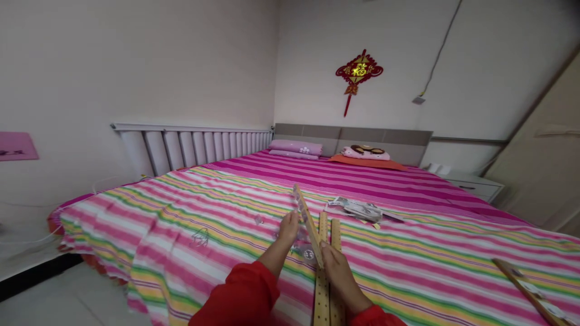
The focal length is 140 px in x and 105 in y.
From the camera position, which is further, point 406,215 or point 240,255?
point 406,215

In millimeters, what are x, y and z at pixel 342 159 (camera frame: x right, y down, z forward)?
(685, -86, 1666)

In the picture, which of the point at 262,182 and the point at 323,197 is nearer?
the point at 323,197

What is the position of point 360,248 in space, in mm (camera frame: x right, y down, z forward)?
(259, 373, 478)

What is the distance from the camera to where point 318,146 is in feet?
5.917

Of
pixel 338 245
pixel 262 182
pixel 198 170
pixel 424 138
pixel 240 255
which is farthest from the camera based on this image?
pixel 424 138

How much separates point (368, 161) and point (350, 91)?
50.62 inches

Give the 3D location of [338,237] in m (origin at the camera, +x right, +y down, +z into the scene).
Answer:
(0.191, 0.337, 0.497)

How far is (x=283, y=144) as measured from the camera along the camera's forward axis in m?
1.875

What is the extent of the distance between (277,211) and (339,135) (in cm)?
184.9

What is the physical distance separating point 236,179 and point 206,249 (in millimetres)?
567

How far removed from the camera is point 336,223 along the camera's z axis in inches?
22.76

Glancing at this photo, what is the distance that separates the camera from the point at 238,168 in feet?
4.066

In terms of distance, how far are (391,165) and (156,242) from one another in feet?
6.355

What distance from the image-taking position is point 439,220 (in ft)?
2.163

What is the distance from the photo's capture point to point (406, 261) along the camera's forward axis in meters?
0.436

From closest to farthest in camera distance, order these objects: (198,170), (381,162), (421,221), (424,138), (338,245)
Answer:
(338,245)
(421,221)
(198,170)
(381,162)
(424,138)

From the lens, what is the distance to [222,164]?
1.296 metres

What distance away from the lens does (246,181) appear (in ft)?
3.092

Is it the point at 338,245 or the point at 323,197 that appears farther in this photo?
the point at 323,197

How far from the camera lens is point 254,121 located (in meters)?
1.937

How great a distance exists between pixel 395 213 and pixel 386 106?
199.7 cm

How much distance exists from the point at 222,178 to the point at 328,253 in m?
0.843
